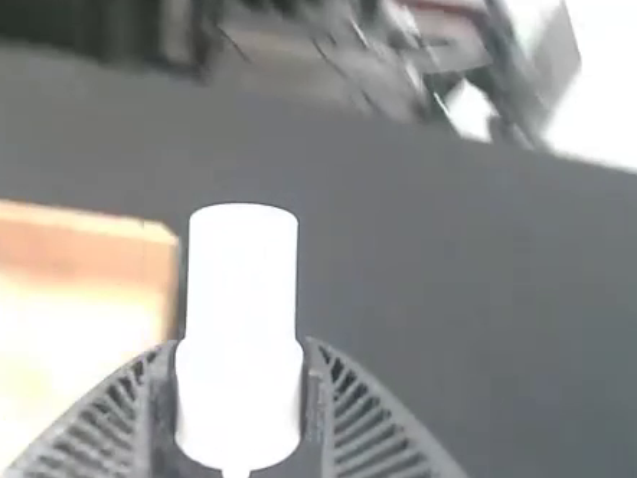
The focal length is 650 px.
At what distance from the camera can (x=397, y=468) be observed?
9.5 centimetres

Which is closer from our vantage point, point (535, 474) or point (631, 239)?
point (535, 474)

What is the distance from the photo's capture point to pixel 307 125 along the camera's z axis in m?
0.489

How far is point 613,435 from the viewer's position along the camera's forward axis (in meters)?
0.376

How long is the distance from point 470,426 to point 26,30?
0.800 metres

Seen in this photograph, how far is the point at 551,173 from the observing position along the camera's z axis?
488mm

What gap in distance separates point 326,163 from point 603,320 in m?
0.206

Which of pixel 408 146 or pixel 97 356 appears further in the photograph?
pixel 408 146

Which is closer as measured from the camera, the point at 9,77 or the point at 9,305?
the point at 9,305

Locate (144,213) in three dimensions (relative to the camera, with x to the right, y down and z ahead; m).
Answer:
(-0.115, -0.017, 0.427)

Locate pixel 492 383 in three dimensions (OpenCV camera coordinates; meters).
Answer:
(0.100, 0.084, 0.387)

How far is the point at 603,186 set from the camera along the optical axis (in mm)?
486

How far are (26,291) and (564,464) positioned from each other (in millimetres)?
320

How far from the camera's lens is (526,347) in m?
0.403

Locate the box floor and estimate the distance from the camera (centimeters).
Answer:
(10, 346), 36.0 centimeters

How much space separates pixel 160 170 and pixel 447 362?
22.9 cm

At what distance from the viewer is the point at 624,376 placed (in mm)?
398

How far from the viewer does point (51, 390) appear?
34.8cm
